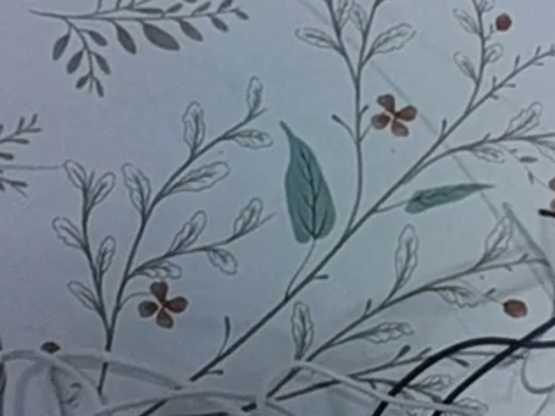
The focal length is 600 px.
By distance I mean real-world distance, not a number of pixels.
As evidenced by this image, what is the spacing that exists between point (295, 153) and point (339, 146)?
0.043 feet

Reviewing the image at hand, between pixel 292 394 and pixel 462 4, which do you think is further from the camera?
pixel 462 4

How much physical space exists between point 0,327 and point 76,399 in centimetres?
2.9

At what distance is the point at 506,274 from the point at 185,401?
10.0 centimetres

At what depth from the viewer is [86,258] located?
158 mm

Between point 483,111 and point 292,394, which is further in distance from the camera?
point 483,111

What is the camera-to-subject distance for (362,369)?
158mm

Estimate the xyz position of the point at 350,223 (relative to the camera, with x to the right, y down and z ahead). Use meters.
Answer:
(0.021, 0.004, 0.168)

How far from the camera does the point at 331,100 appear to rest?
0.176 m

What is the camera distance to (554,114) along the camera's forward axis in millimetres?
184

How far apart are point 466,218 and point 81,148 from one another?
0.114m

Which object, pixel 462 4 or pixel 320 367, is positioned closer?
pixel 320 367

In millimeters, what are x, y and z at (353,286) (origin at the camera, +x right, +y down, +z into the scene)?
(21, 22, 163)

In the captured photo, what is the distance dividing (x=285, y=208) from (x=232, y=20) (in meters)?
0.062

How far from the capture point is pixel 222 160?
16.8 centimetres

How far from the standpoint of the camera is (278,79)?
0.176 metres

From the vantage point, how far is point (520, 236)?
17.2 centimetres

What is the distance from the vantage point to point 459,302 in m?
0.165

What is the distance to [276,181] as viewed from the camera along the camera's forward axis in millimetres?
169

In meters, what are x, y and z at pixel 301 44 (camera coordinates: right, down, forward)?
(0.007, -0.050, 0.180)

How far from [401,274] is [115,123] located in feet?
0.303
